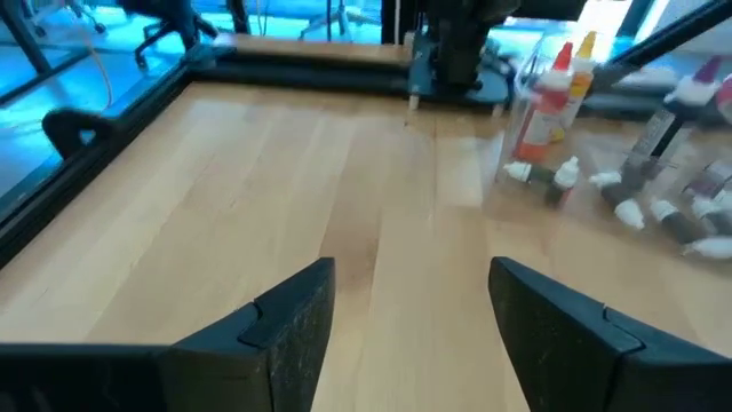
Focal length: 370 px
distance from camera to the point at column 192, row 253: 12 inches
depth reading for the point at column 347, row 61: 21 inches
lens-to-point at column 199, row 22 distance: 94 inches
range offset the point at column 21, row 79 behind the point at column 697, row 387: 87 inches
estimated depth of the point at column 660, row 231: 13 inches
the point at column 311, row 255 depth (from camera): 12 inches
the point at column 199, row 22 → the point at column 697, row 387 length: 114 inches
